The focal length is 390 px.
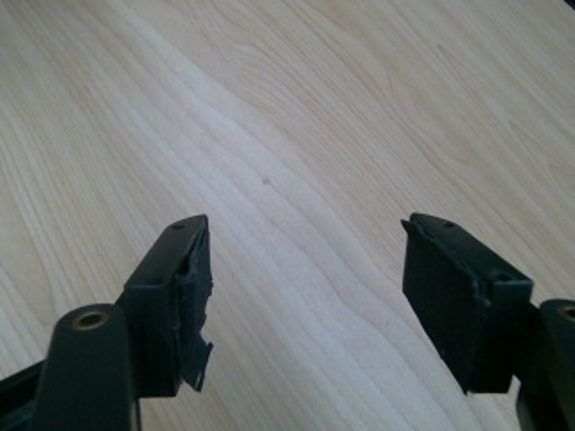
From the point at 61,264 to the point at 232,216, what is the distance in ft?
0.25

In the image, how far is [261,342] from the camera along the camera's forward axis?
0.549 feet

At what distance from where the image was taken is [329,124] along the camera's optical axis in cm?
22.9

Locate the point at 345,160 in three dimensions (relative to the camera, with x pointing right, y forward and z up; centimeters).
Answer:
(3.3, 22.1, 3.1)

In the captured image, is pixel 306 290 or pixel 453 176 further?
pixel 453 176

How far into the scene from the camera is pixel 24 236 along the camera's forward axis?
15.8 cm

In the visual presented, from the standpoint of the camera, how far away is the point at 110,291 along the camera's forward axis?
159mm

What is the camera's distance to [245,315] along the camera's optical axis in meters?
0.17

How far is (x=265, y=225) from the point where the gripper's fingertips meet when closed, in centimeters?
8.0

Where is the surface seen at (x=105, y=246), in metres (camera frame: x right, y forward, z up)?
(-0.078, 0.165, -0.013)

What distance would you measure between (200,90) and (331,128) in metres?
0.08

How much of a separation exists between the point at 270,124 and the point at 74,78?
10.3 cm

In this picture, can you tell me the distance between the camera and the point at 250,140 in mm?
209

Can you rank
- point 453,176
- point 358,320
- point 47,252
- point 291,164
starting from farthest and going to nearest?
point 453,176 > point 291,164 > point 358,320 > point 47,252

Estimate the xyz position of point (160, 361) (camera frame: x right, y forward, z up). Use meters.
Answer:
(-0.022, 0.068, -0.026)

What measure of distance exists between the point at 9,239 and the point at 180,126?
0.09m

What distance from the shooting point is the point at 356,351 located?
0.18m

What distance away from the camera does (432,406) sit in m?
0.18

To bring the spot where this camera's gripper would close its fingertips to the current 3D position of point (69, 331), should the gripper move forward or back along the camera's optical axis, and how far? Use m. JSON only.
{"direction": "back", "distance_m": 0.051}

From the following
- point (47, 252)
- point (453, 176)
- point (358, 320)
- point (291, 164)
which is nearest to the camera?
point (47, 252)

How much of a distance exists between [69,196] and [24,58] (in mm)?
83

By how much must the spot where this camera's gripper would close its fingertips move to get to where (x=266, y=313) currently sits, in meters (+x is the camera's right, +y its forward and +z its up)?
(-0.015, 0.061, -0.037)

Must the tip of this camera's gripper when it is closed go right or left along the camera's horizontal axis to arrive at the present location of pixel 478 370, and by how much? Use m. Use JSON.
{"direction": "right", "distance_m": 0.029}

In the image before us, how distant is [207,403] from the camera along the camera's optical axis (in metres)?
0.15

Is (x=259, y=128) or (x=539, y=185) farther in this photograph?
(x=539, y=185)

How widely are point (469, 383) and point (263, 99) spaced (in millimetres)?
185

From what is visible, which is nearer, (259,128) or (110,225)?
(110,225)
